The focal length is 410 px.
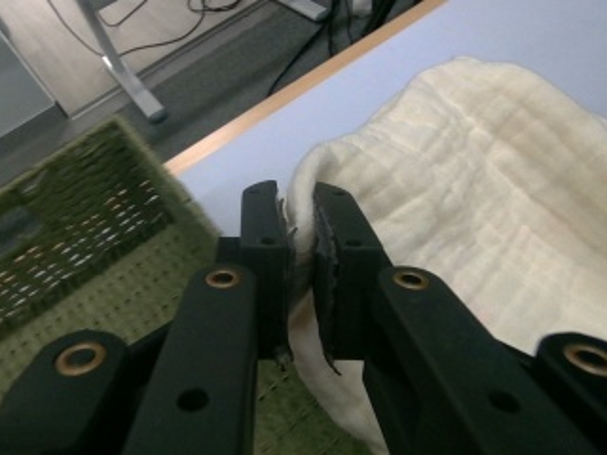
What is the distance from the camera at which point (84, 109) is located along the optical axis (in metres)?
1.488

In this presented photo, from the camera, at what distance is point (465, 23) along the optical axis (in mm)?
465

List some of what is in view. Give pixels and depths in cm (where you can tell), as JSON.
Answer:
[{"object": "basket", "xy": [25, 256], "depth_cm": 30.0}, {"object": "cloth", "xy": [511, 211]}]

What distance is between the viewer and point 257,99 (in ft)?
4.695

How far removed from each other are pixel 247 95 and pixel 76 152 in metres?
1.243

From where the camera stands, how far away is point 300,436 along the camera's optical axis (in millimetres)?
261

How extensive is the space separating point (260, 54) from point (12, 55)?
85.4cm

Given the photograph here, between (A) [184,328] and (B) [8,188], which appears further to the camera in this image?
(B) [8,188]

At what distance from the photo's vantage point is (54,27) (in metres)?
1.858

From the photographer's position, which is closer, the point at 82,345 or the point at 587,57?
the point at 82,345

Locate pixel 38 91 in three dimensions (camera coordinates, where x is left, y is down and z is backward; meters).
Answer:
(0.938, -0.482, -1.372)

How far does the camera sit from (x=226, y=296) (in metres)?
0.071

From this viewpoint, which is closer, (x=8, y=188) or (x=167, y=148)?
(x=8, y=188)

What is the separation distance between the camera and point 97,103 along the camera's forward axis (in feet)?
4.912

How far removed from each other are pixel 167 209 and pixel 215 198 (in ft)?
0.146

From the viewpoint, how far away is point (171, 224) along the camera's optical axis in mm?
363

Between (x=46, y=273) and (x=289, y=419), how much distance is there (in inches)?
9.01

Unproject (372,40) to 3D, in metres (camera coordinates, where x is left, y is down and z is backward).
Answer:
(-0.079, -0.216, -0.484)
